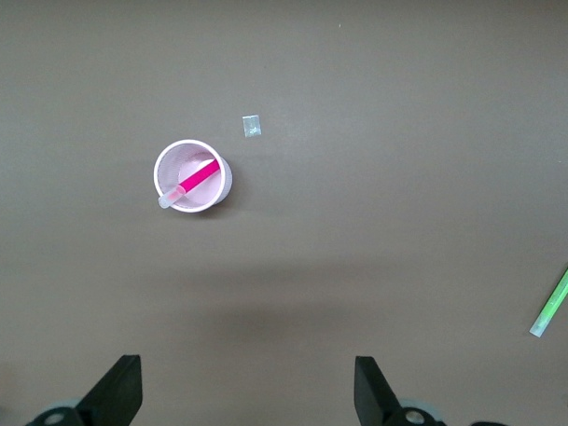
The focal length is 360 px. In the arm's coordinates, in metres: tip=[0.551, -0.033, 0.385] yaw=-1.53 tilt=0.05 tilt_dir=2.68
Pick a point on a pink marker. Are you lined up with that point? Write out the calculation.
Pink marker: pixel (208, 170)
Where the gripper would land: (271, 235)
Error right in the image ~ -0.083 m
Error up in the image ~ 0.099 m
Image right, in the arm's axes = (cos(yaw), sin(yaw)) = (cos(-1.53), sin(-1.53)) = (0.041, -0.999)
Image up, in the arm's axes = (-sin(yaw), cos(yaw)) = (0.999, 0.041)
Move = error right * image right + error up * image up = -0.083 * (0.041, -0.999) + 0.099 * (0.999, 0.041) = (0.095, 0.087) m
Target = tip + move = (0.551, -0.033) + (0.095, 0.087) = (0.646, 0.054) m
Distance to move = sqrt(0.095**2 + 0.087**2) = 0.129 m
Lined up (within 0.02 m)? 0.129 >= 0.02, so no
